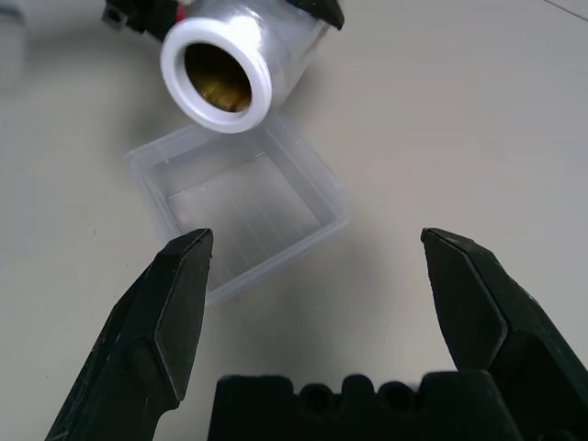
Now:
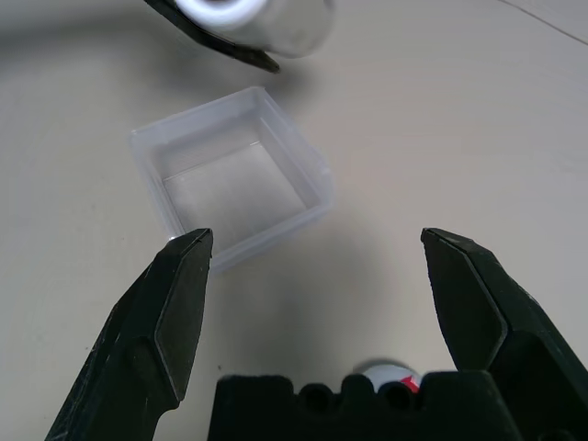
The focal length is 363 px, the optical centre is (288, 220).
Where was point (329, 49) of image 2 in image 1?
[332, 51]
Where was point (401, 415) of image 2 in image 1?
on the gripper
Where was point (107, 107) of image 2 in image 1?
[104, 124]
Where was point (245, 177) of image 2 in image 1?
[253, 192]
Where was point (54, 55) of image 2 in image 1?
[48, 71]
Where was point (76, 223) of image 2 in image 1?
[77, 250]
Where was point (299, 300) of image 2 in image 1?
[318, 325]
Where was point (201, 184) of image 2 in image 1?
[207, 202]
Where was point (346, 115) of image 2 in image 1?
[355, 120]
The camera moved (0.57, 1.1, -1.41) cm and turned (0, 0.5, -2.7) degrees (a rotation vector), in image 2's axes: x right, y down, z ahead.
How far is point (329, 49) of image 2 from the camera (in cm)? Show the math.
In image 1: (332, 51)
Lens distortion: small
Without the rotation = (332, 51) rotated by (0, -0.5, 2.7) degrees = (337, 53)
Parallax in x = 337 - 329 = 8 px, too small to triangulate
Estimated depth ≈ 35.5 cm
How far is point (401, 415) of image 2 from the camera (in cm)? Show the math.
In image 1: it moves with the camera, so can't triangulate
Estimated depth ≈ 5.5 cm
